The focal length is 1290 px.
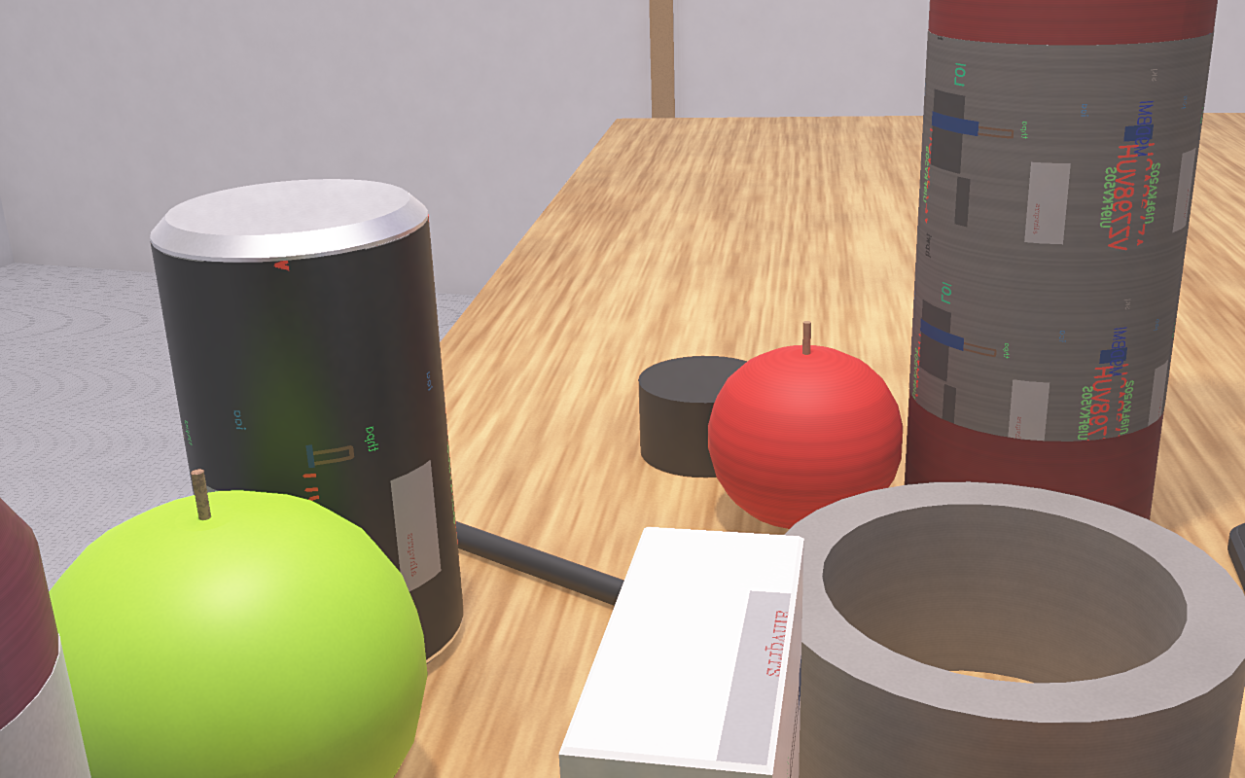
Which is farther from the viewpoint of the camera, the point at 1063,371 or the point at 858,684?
the point at 1063,371

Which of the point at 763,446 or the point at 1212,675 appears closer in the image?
the point at 1212,675

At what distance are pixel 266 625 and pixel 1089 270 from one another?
9.21 inches

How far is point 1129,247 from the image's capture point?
0.349 metres

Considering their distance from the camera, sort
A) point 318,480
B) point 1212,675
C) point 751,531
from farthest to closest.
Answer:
1. point 751,531
2. point 318,480
3. point 1212,675

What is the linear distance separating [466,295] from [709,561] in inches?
111.77

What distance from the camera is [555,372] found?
0.547 m

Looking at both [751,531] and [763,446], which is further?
[751,531]

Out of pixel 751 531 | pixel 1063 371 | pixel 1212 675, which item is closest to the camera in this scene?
pixel 1212 675

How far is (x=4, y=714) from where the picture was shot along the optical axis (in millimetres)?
168

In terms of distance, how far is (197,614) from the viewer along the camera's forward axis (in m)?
0.240

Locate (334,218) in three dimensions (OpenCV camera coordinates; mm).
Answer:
(-67, -40, 300)

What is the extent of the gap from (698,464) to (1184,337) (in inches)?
9.93

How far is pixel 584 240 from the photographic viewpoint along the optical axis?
74.7 cm

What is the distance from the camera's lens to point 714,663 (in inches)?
7.66

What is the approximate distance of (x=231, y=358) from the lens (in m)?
0.295

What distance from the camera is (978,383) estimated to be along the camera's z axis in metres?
0.372

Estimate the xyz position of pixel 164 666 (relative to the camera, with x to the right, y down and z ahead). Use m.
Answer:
(-0.084, 0.051, 0.236)

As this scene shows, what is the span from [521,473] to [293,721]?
0.715 feet

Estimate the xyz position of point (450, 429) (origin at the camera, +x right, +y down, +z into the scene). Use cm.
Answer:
(-6.6, 1.5, 49.4)

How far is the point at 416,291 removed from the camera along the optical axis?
0.310 meters

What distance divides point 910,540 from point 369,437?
13.4cm

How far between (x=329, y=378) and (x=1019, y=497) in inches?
6.67
